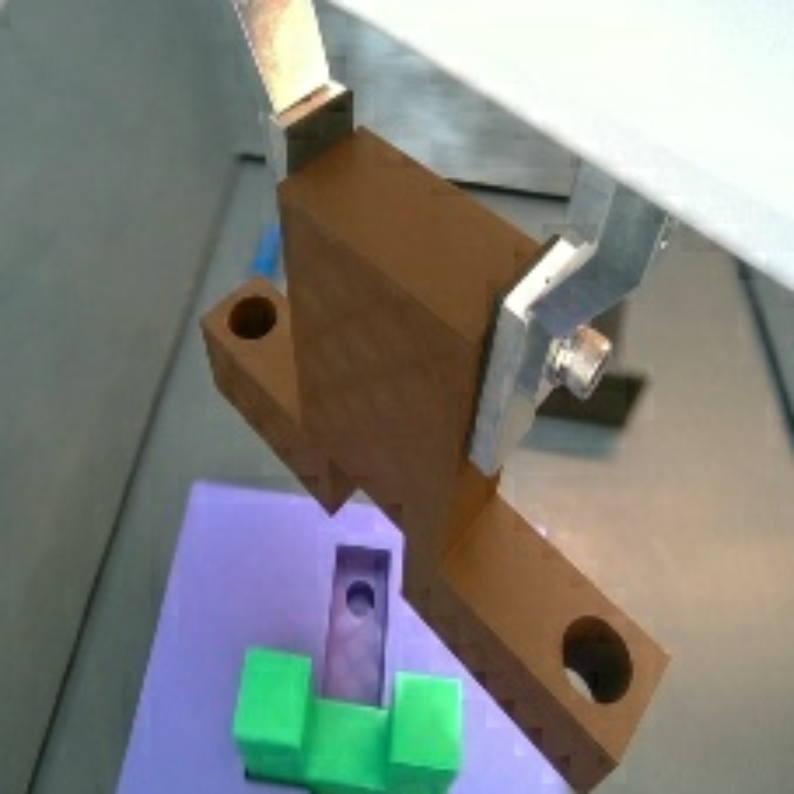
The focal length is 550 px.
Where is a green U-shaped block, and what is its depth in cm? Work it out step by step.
Location: (410, 750)
Endpoints: (235, 714), (459, 751)
Span in pixels = sqrt((459 - 235)**2 + (751 - 714)**2) = 227 px
Physical span ~ 10.0 cm
Distance = focal length * physical span / span in pixels = 550 * 10.0 / 227 = 24.2 cm
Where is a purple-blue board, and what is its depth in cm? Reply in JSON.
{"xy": [250, 568], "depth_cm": 33.2}
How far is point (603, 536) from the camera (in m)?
0.411
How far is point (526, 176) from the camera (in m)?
0.590
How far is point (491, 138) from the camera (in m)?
0.587
